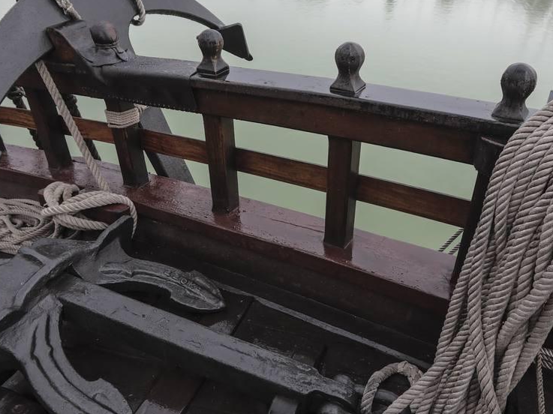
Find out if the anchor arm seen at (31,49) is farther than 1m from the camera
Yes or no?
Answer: yes
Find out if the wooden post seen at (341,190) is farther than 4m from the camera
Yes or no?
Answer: no
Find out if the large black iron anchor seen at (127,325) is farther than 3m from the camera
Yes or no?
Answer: no
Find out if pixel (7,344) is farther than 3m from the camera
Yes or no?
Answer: no
